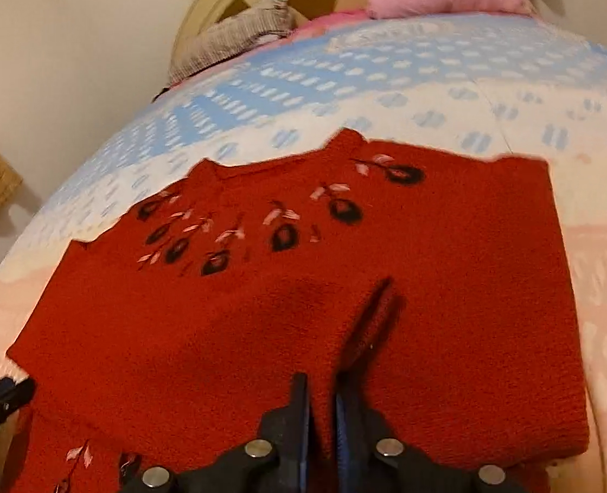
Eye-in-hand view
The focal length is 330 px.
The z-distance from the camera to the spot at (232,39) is one hundred twenty-four centimetres.
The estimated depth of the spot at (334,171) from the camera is twenty-five centimetres.
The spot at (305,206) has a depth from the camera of twenty-three centimetres.
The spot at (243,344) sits fourteen centimetres from the camera.
